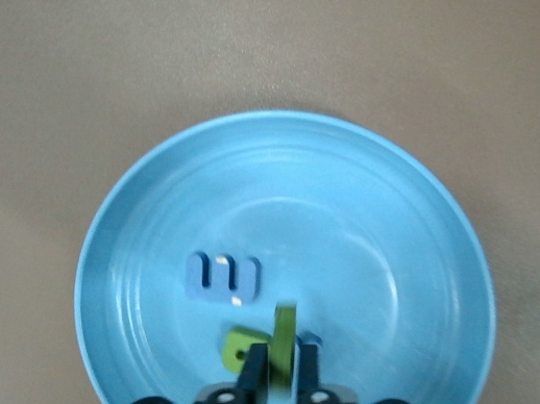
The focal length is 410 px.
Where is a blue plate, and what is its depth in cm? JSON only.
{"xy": [357, 235], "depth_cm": 20.1}
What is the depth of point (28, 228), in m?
0.22
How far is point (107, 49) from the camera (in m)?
0.20
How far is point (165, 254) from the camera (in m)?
0.21
